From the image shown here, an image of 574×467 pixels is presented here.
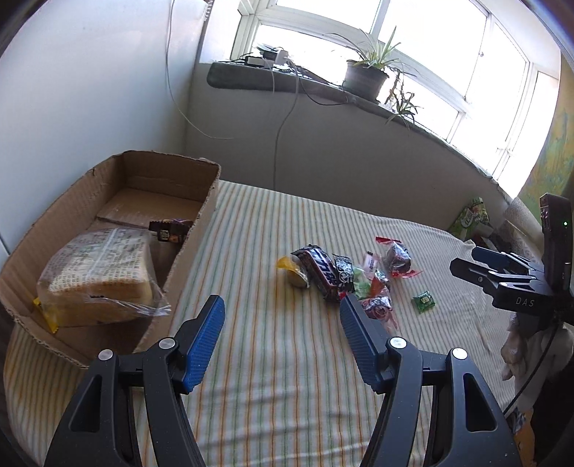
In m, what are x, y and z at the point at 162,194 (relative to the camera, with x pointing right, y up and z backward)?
(-0.179, 0.057, -0.285)

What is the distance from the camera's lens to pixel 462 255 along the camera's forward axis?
0.398 metres

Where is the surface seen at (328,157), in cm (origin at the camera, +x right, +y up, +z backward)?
(13.2, 24.0, -67.3)

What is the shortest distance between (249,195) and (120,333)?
10.28 inches

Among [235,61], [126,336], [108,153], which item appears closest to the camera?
[126,336]

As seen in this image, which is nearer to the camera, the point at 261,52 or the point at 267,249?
the point at 267,249

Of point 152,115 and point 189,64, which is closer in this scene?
point 152,115

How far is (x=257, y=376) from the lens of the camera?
0.152 meters

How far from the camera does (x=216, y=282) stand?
0.213 meters

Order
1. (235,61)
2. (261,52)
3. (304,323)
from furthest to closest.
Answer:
1. (235,61)
2. (261,52)
3. (304,323)

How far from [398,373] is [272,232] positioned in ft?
0.813

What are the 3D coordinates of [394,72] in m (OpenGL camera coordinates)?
(0.325, 0.486, -0.490)

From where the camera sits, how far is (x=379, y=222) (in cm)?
38.9

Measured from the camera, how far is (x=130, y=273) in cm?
10.8

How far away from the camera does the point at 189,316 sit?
0.580ft

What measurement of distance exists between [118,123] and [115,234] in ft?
0.838

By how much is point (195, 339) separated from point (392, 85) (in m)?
0.697

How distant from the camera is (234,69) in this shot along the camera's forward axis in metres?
0.497

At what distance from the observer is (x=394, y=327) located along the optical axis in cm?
22.5

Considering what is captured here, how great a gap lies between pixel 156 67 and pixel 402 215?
939 mm

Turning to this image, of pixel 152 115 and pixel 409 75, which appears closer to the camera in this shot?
pixel 152 115

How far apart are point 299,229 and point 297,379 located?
199mm

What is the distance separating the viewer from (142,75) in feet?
0.894
